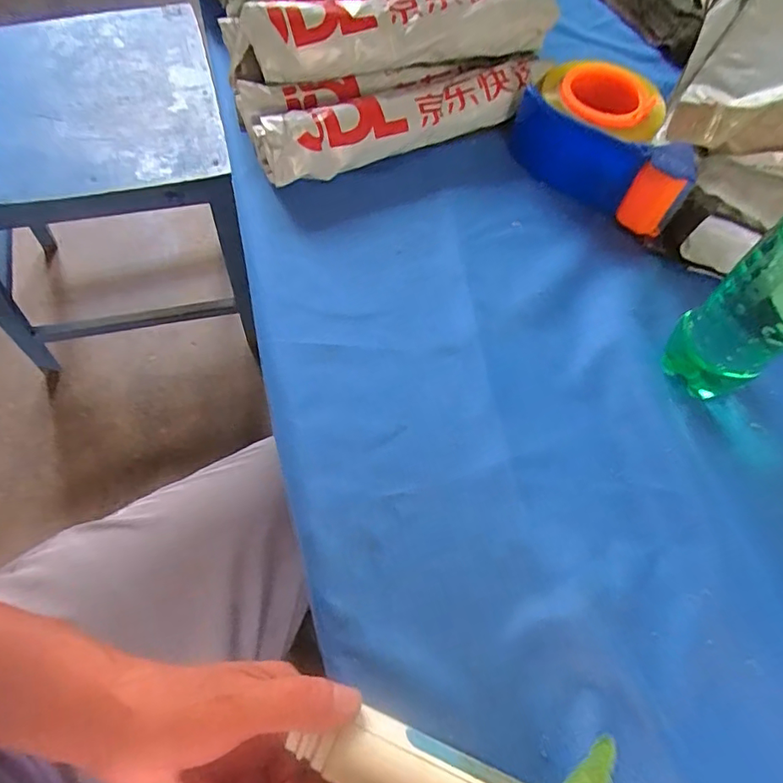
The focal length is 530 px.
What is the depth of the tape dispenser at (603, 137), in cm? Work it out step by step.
Opposite edges: (524, 90), (692, 187)
Physical size ≈ 16.4 cm
Size in pixels = √((692 − 524)² + (187 − 90)²) = 194 px
Distance from the camera = focal length × physical size / size in pixels = 530 × 16.4 / 194 = 44.8 cm
